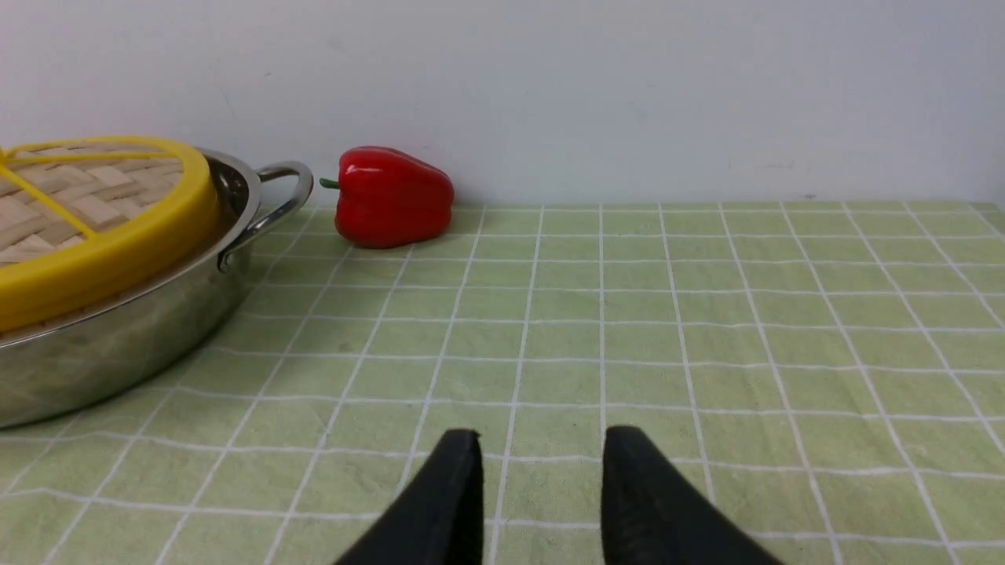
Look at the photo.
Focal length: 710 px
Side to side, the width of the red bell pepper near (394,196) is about 8.4 cm.
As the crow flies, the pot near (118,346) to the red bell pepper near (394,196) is 20.7 cm.
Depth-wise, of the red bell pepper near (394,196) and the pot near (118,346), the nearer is the pot.
